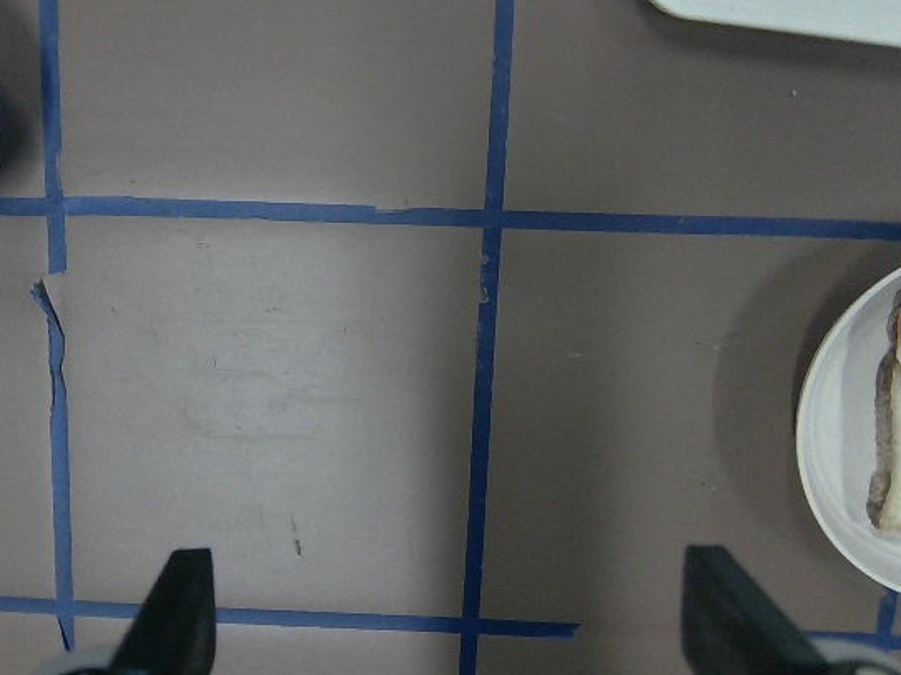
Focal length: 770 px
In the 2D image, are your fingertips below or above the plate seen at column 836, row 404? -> The fingertips appear below the plate seen at column 836, row 404 in the 2D image.
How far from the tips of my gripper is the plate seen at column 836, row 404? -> It measures 354 mm.
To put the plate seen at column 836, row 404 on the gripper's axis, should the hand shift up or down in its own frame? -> Go down.
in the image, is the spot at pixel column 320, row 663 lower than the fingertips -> Yes.
